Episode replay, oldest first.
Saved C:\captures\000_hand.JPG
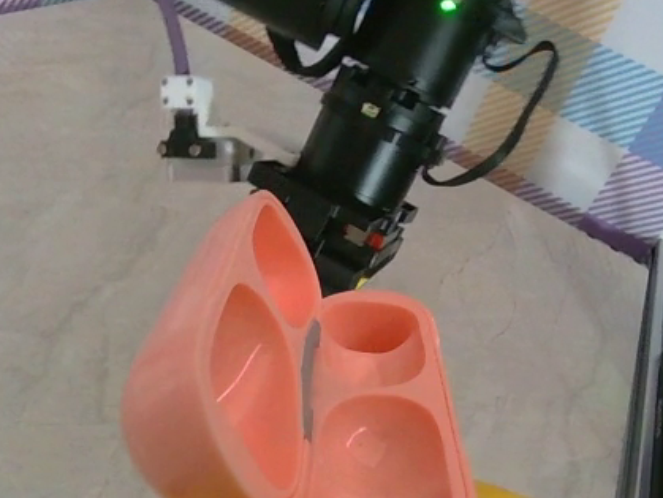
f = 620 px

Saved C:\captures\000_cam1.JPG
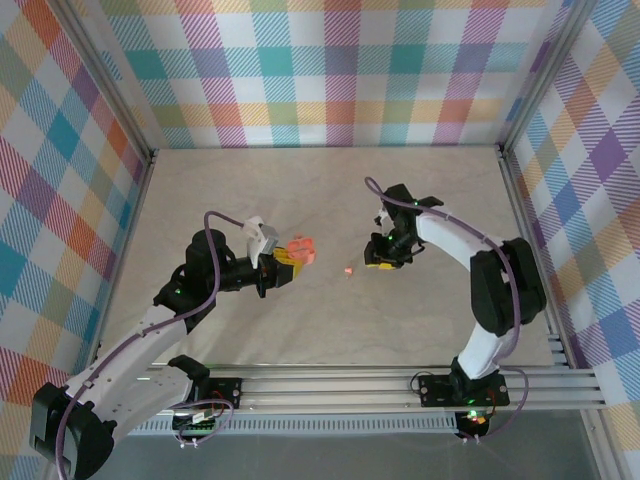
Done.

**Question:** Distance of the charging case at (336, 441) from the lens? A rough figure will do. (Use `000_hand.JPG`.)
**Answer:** Approx. 75mm.

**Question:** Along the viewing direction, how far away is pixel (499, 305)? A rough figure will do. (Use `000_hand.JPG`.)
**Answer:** Approx. 528mm.

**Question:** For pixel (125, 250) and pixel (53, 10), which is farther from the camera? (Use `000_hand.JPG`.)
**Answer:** Pixel (53, 10).

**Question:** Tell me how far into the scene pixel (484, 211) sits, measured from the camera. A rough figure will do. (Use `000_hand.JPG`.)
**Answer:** Approx. 646mm.

